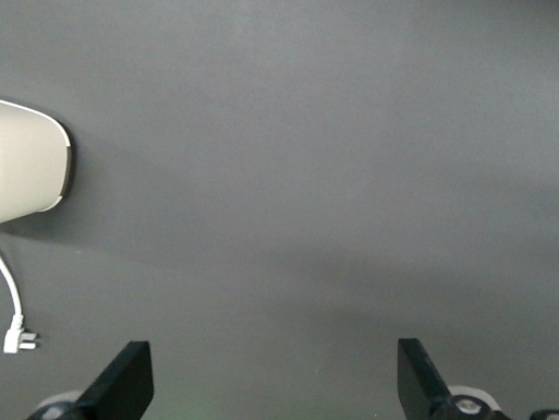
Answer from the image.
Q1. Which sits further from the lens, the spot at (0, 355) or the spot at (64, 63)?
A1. The spot at (0, 355)

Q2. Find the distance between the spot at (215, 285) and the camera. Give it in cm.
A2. 62.1 centimeters

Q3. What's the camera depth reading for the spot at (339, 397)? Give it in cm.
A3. 64.2 centimeters

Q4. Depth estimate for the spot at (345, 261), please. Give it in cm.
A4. 59.8 centimeters

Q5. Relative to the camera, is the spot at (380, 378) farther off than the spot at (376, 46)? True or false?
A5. True

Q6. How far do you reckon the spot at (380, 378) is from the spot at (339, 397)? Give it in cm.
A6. 7.1 centimeters

